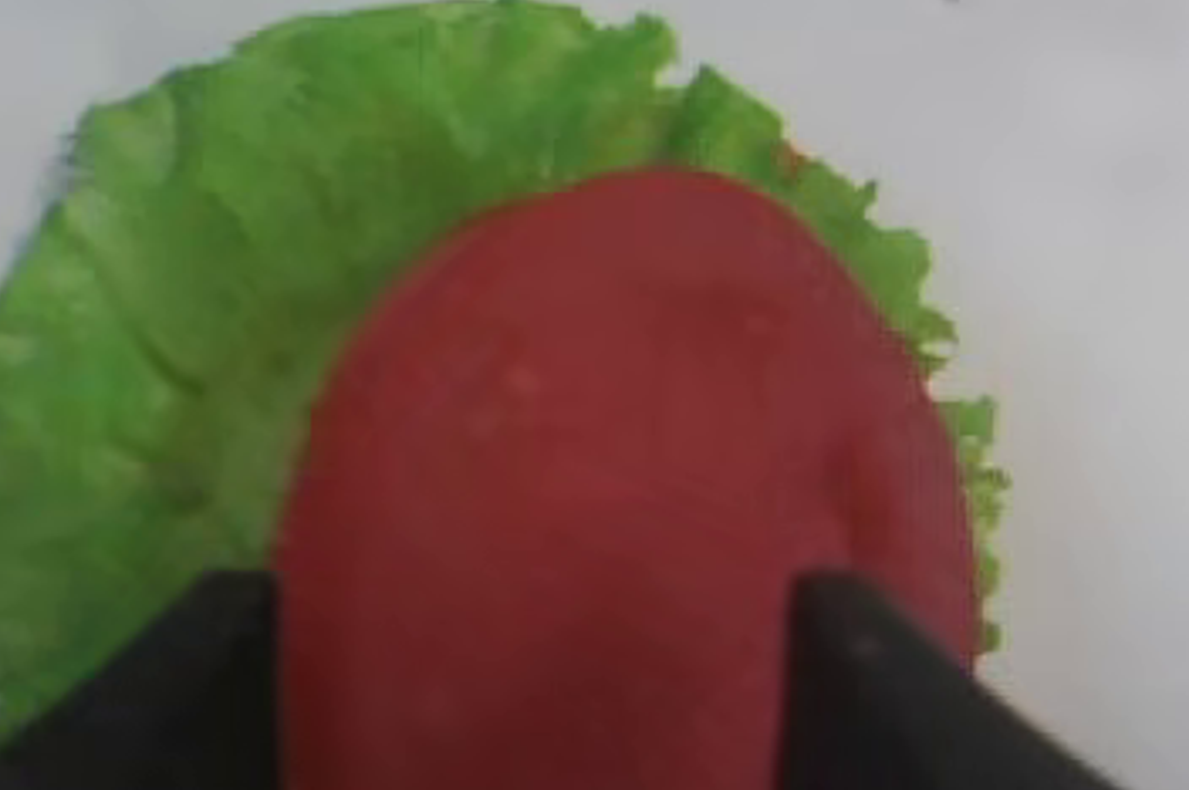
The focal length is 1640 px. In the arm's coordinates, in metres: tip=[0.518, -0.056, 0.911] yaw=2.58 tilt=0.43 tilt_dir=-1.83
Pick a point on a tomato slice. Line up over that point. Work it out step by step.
Tomato slice: pixel (629, 406)
Spot straight below the gripper: (530, 695)
Gap right in the image ≈ 0.006 m
Gap up in the image ≈ 0.022 m
Image right, in the arm's axes = (cos(yaw), sin(yaw)) = (cos(2.58), sin(2.58)) = (-0.846, 0.533)
Image up, in the arm's axes = (-sin(yaw), cos(yaw)) = (-0.533, -0.846)
Move = gap right * image right + gap up * image up = 0.006 * (-0.846, 0.533) + 0.022 * (-0.533, -0.846) = (-0.017, -0.015) m
Goal = tip + move = (0.518, -0.056) + (-0.017, -0.015) = (0.501, -0.071) m
Distance to move = sqrt((-0.017)^2 + (-0.015)^2) = 0.023 m
Already lined up (within 0.02 m)? 0.023 >= 0.02, so no
